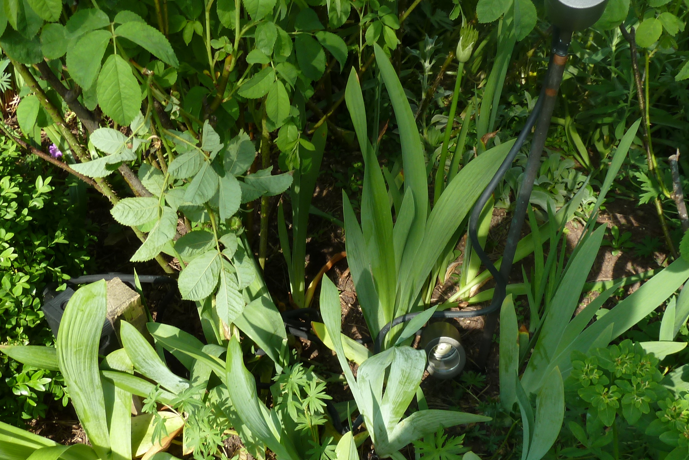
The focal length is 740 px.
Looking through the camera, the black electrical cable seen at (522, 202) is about 31.9 in away.
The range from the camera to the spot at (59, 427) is 38.4 in.
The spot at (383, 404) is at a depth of 29.5 in.
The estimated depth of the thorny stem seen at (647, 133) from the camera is 37.7 in.
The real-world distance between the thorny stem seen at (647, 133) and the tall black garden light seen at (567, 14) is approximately 14.8 in.
